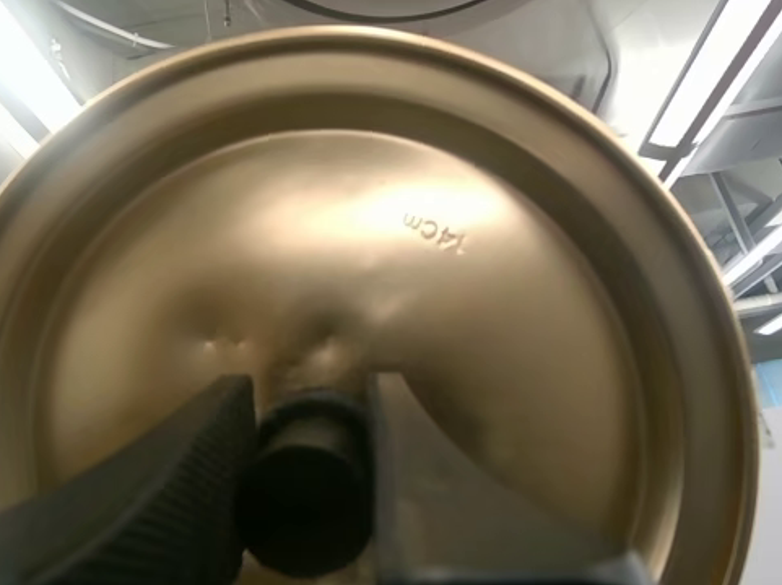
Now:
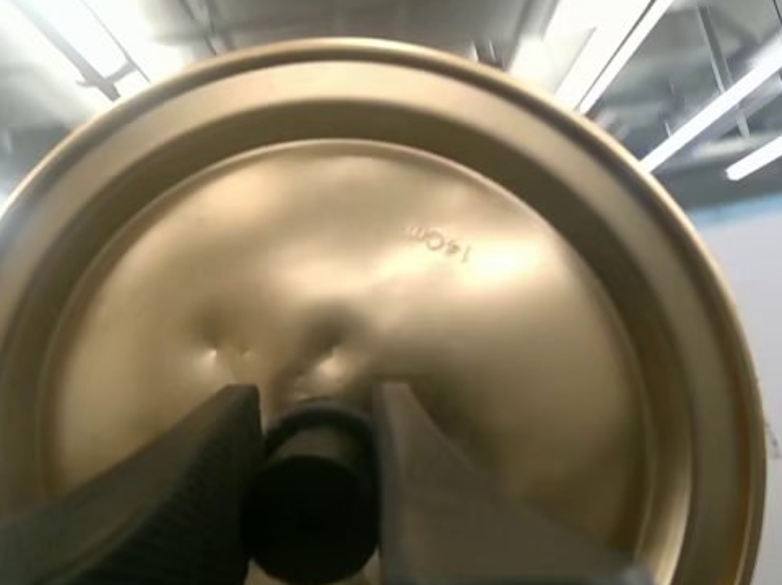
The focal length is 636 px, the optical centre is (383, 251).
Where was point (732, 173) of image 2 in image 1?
[763, 329]
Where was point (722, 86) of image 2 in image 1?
[743, 246]
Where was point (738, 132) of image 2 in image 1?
[766, 289]
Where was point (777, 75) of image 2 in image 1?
out of view
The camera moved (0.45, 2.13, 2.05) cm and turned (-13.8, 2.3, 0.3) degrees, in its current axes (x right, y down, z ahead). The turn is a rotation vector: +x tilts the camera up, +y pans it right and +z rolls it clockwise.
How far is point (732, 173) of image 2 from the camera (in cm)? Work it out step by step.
Match in image 1: (763, 329)
Lens distortion: small
With the camera's turn undone = (763, 329) rotated by (13.8, -2.3, -0.3) degrees = (729, 173)
Parallax in x = 729 - 732 = -3 px, too small to triangulate
Depth ~ 436.8 cm
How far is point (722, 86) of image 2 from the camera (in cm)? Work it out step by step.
Match in image 1: (743, 246)
Lens distortion: small
With the camera's turn undone = (743, 246) rotated by (13.8, -2.3, -0.3) degrees = (720, 89)
Parallax in y = 89 - 86 = 3 px, too small to triangulate
Depth ~ 363.9 cm
